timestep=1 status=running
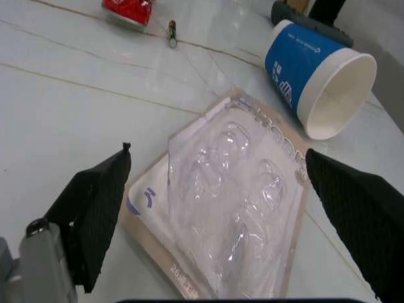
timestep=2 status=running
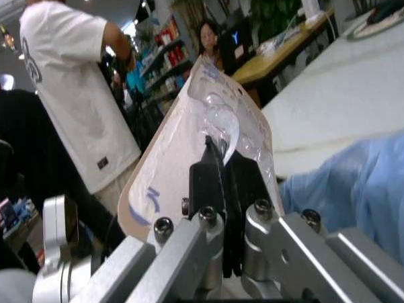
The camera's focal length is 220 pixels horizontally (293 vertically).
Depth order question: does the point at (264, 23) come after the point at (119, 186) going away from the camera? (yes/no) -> Yes.
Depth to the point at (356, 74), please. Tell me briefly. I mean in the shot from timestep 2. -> The point at (356, 74) sits about 58.0 centimetres away.
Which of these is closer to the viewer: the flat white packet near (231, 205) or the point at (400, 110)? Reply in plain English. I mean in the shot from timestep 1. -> The flat white packet near (231, 205), by the look of it.
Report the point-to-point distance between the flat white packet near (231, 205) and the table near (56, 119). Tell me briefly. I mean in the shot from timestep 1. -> Approximately 14.6 centimetres.
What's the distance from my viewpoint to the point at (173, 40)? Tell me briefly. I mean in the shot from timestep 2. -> Depth: 282.0 centimetres.
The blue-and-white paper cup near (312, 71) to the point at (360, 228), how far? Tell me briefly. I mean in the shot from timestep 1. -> Looks like 19.7 centimetres.
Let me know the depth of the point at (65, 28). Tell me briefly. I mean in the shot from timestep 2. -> Its depth is about 91.6 centimetres.
